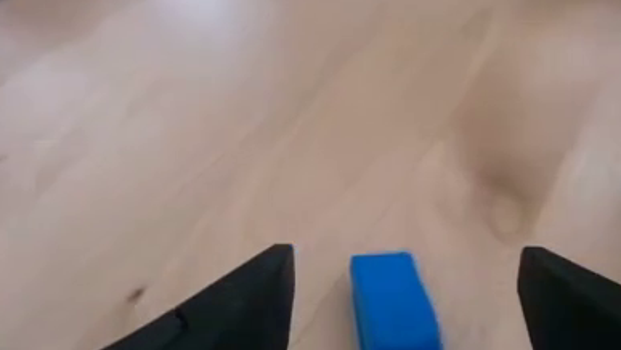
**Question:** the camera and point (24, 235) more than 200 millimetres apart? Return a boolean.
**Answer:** false

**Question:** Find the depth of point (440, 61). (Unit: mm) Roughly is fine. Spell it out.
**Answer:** two hundred seventeen millimetres

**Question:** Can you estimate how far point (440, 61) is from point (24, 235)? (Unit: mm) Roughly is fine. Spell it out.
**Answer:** one hundred sixty-four millimetres

